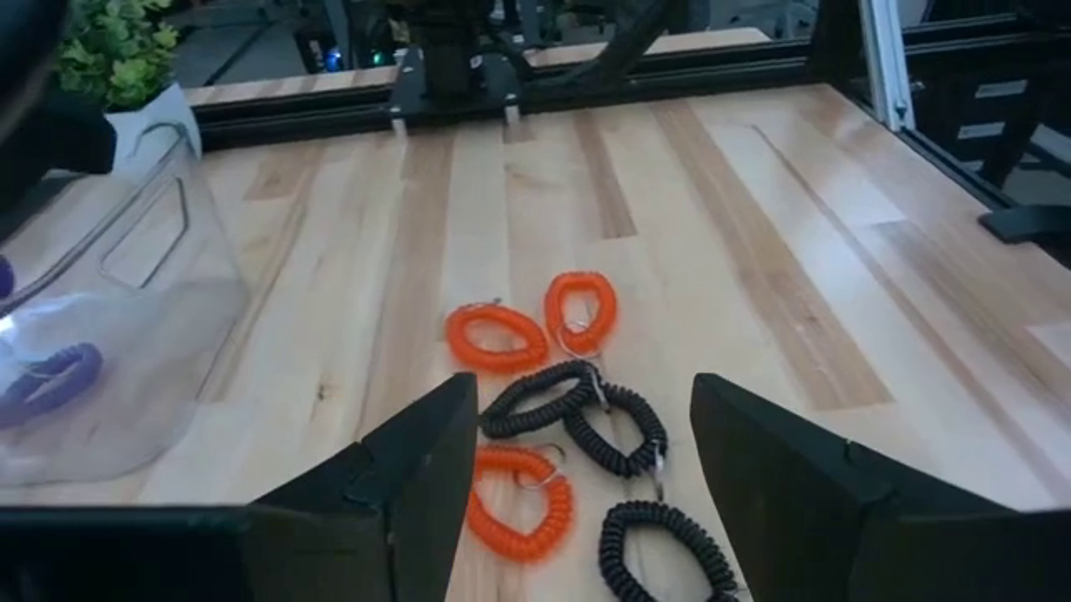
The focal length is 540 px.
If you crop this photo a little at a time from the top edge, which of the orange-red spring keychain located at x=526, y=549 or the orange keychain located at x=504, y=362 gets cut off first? the orange keychain
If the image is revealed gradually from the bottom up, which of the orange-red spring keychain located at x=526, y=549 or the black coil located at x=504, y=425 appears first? the orange-red spring keychain
